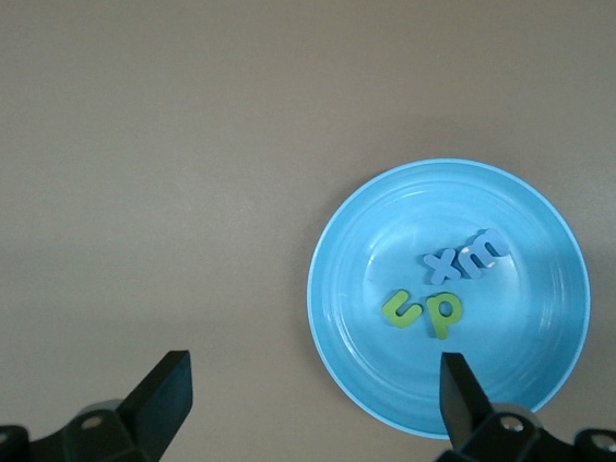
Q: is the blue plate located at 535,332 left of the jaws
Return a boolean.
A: false
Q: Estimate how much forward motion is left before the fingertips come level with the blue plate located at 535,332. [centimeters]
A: 14cm
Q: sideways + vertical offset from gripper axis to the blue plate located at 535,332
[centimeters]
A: 15cm to the right, then 4cm down
